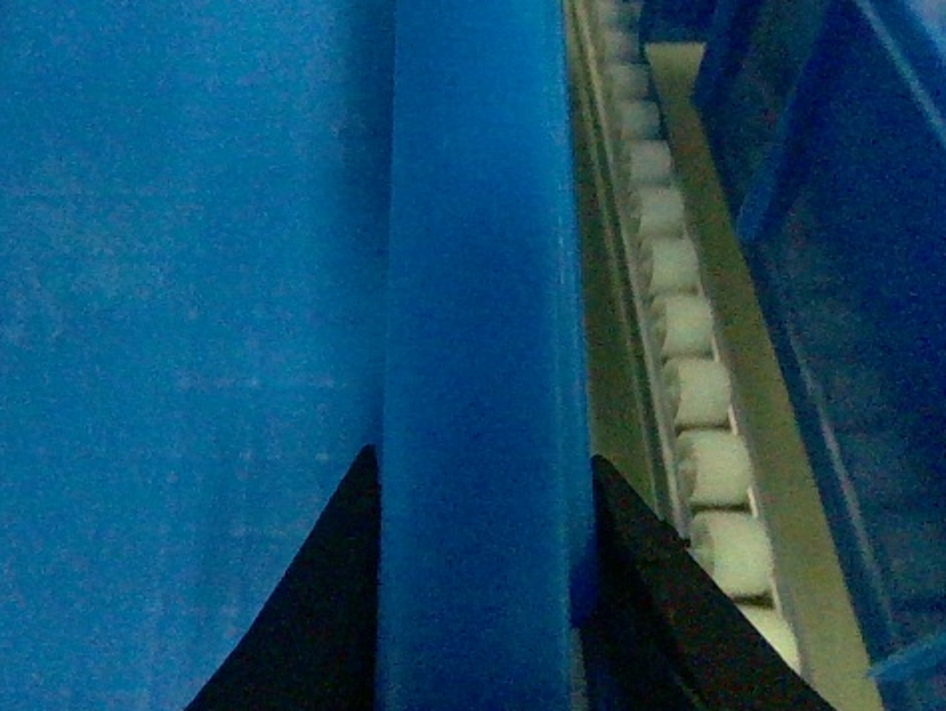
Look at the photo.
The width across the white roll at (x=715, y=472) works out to 0.03 m.
